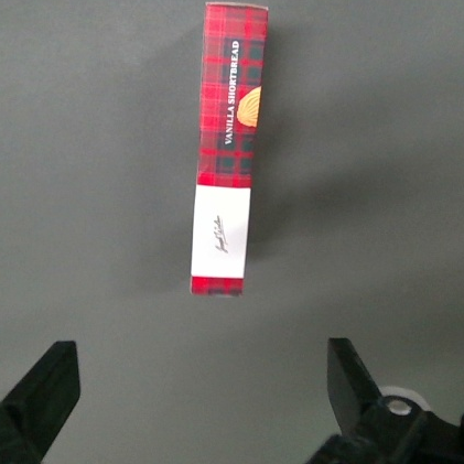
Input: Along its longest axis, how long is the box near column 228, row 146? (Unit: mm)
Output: 212
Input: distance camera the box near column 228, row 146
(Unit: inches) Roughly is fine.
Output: 12
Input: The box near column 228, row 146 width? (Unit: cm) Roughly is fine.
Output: 4
